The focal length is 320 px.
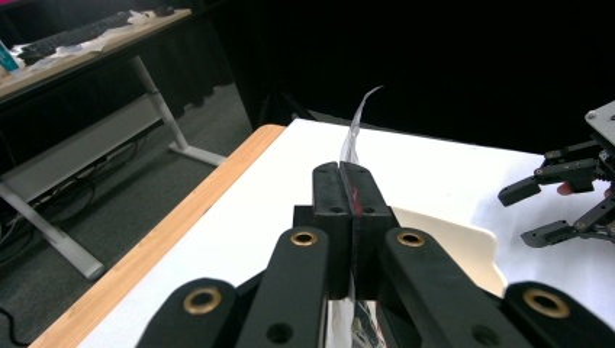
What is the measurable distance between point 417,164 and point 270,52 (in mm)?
1131

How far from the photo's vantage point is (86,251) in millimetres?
1354

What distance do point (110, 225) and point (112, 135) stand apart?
43.8 cm

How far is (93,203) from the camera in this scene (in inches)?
65.24

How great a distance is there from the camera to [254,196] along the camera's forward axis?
49.5 cm

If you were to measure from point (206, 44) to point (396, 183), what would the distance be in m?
2.21

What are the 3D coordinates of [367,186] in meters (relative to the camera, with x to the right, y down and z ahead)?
(0.018, 0.004, 0.096)

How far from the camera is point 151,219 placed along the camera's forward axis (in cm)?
148.2

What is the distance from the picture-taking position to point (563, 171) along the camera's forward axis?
0.31 meters

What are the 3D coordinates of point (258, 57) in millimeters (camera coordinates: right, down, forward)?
(-222, -530, 1425)

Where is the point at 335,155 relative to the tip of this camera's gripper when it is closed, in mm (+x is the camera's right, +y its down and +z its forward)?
(38, -38, 420)

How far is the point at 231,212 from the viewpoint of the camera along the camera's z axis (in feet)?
1.57

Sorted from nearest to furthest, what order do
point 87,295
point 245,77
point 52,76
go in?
point 87,295
point 52,76
point 245,77

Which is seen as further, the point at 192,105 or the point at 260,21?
the point at 192,105

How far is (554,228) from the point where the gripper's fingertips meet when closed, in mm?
283

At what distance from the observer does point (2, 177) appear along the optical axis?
4.096 ft

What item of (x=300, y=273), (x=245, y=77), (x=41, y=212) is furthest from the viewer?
(x=41, y=212)

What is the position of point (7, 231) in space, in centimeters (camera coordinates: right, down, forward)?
(-146.3, 27.9, 152.7)

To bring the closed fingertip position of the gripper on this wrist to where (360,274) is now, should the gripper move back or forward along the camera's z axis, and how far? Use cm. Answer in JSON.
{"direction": "back", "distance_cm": 3.1}

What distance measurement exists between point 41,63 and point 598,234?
4.444ft

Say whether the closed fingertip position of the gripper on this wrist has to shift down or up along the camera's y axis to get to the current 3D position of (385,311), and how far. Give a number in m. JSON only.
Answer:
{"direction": "down", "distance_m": 0.026}

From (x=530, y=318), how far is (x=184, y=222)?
505mm

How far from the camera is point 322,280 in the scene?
0.194 ft

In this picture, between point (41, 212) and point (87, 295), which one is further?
point (41, 212)

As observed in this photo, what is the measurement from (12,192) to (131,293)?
1.28 meters

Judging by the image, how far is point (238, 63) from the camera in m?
1.42

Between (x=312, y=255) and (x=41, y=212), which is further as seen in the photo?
(x=41, y=212)
